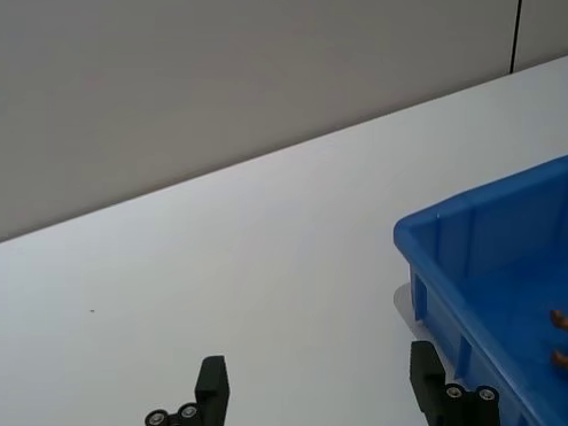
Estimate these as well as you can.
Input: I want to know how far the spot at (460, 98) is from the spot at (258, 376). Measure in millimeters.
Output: 383 millimeters
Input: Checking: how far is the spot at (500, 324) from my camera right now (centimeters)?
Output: 27.8 centimeters
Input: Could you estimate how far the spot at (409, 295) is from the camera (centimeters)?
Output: 31.4 centimeters
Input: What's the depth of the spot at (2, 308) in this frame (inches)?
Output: 14.6 inches
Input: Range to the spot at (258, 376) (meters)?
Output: 0.290 meters
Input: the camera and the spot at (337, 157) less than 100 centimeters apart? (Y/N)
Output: Y
